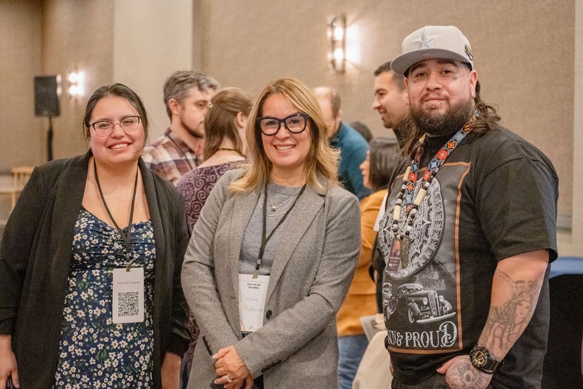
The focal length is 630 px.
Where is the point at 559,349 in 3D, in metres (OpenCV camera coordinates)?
(1.14, 0.66, 2.66)

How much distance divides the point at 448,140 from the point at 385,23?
13.0 feet

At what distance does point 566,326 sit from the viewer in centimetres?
265

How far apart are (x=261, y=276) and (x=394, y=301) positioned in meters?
0.43

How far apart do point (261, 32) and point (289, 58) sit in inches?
19.6

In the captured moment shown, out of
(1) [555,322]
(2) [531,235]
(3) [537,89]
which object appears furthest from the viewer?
(3) [537,89]

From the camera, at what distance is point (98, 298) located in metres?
2.05

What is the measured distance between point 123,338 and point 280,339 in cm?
60

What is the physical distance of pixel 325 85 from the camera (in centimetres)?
602

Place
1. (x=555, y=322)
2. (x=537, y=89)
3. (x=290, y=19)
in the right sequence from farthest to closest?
1. (x=290, y=19)
2. (x=537, y=89)
3. (x=555, y=322)

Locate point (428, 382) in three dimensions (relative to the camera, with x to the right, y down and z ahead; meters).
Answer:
(0.35, 0.48, 1.61)

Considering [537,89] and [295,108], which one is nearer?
[295,108]

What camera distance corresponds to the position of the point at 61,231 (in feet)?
6.70

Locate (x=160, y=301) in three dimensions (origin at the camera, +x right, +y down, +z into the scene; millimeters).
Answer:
(-441, 360, 2109)

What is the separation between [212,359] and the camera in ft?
6.26

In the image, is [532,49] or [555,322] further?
[532,49]

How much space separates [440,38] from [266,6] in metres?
5.14

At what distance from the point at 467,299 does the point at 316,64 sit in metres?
4.82

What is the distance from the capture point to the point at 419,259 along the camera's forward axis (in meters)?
1.62

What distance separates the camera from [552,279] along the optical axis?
2664mm

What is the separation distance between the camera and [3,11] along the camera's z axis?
7.39m

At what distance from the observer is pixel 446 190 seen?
1606mm

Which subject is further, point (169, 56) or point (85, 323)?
point (169, 56)
